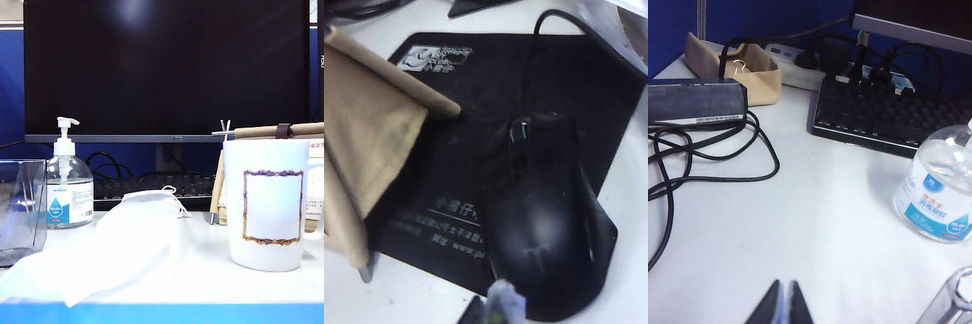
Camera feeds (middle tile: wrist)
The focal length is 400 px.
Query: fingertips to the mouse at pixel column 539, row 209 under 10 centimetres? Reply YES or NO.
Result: YES
